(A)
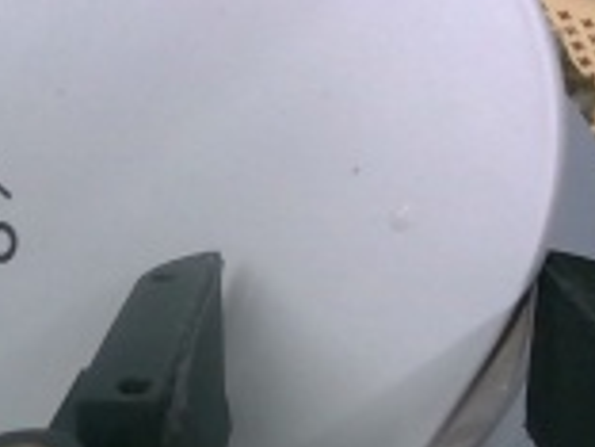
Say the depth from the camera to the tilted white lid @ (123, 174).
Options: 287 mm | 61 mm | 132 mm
132 mm

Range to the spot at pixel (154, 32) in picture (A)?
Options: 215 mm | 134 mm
134 mm

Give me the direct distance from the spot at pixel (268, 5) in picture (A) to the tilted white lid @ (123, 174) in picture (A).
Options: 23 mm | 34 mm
34 mm

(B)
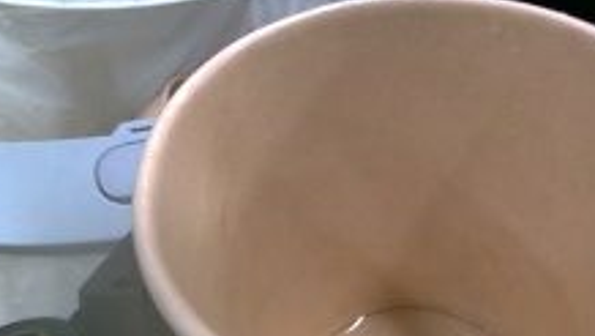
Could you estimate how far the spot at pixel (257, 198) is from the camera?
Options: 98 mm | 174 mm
98 mm

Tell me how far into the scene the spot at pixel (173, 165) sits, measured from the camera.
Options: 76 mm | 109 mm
76 mm

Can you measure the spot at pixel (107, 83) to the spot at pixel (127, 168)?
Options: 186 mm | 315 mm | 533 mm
186 mm

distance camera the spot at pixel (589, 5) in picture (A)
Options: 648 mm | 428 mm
428 mm

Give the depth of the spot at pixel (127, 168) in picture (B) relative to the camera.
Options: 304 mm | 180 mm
180 mm

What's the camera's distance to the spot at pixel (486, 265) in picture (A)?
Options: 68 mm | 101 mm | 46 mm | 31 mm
101 mm

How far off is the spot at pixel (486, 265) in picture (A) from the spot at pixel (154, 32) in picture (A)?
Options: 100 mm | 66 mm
66 mm

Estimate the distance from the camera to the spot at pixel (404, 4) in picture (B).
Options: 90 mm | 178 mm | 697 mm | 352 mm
90 mm

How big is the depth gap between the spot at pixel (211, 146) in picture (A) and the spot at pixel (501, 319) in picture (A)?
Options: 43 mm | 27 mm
27 mm

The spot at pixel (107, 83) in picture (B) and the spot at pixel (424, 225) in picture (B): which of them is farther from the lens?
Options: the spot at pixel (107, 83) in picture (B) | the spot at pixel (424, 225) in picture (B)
the spot at pixel (107, 83) in picture (B)

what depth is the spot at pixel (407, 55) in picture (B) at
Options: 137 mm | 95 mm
95 mm

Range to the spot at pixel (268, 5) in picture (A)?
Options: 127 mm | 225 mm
127 mm

